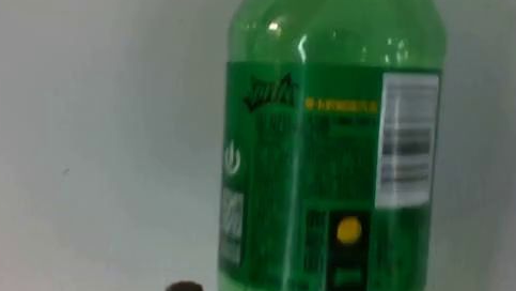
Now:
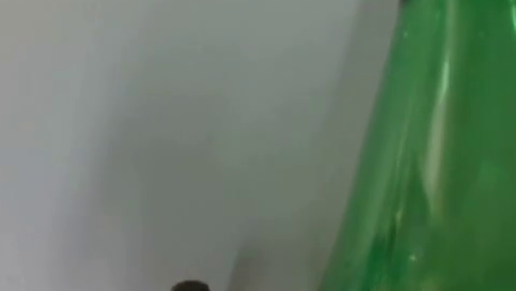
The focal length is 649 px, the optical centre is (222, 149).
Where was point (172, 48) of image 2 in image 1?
out of view
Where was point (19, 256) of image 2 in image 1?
[57, 16]
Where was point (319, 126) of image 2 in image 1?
out of view
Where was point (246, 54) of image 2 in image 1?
out of view
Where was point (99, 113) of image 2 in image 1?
out of view
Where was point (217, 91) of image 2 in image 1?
out of view
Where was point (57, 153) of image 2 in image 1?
out of view
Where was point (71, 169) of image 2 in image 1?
out of view
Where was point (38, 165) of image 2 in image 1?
out of view
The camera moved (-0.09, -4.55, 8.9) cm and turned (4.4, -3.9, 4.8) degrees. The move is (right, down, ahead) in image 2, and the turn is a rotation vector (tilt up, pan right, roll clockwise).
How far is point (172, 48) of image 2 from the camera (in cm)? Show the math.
Match in image 1: out of view, so can't triangulate
Estimated depth ≈ 13.1 cm
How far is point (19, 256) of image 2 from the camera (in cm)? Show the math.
Match in image 1: (57, 16)
Lens distortion: small
With the camera's turn undone = (57, 16) rotated by (-4.4, 3.9, -4.8) degrees = (97, 81)
Shift in y = 81 - 256 = -175 px
Pixels from centre = 81 - 149 = -68 px
Depth = (focal length · move down - pixels from centre · move ahead) / shift = (649 · (-4.55) - (-68) · 8.9) / (-175) = (-2952.95 - (-605.2)) / (-175) = -2347.75 / (-175) = 13.4 cm
